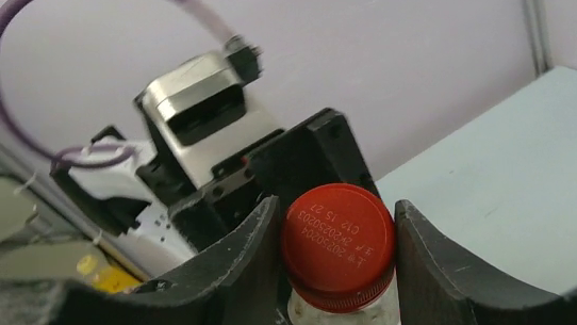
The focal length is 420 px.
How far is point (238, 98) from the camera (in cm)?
22.9
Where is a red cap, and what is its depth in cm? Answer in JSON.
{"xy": [340, 229], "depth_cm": 13.4}
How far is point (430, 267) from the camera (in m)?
0.085
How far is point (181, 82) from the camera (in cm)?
19.8
